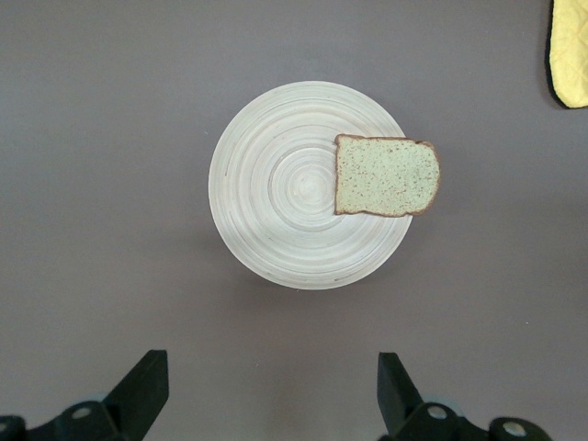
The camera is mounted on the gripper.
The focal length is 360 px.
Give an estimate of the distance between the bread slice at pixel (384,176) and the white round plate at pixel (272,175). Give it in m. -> 0.162 meters
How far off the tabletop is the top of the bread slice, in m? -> 0.067 meters
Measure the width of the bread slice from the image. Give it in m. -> 0.139 meters
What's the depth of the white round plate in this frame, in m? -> 0.531 meters
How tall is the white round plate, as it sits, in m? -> 0.033 meters
